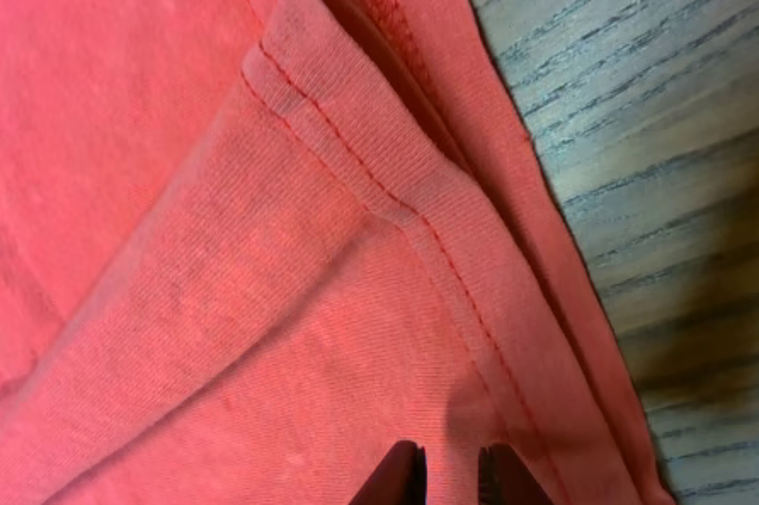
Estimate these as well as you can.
I need to line up with the fabric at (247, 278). How far sideways?
[a] 4 centimeters to the left
[b] 4 centimeters to the right
-> a
